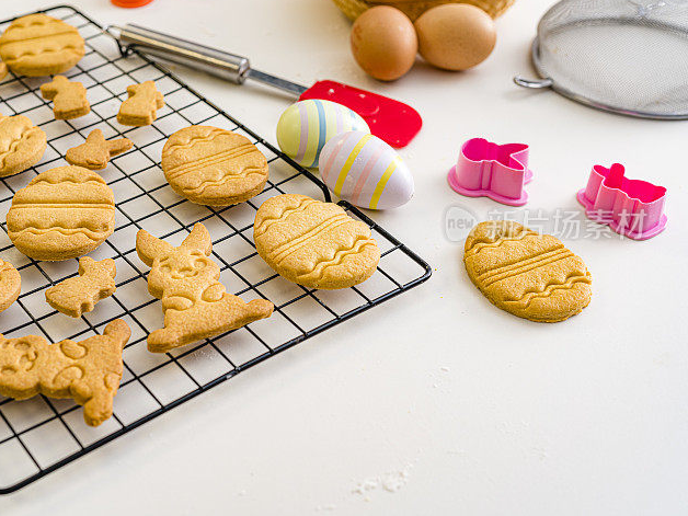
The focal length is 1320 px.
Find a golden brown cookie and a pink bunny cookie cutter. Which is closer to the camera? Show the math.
Golden brown cookie: at (38, 367), depth ≈ 62.6 cm
Pink bunny cookie cutter: at (492, 171), depth ≈ 75.0 cm
Comparison: 62.6 < 75.0
Closer: golden brown cookie
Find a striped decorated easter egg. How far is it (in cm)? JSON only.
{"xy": [366, 171], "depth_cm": 71.8}
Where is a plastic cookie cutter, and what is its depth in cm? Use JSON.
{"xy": [623, 203], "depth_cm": 72.5}
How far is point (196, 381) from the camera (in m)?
0.64
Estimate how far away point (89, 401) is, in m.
0.61
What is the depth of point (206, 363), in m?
0.65
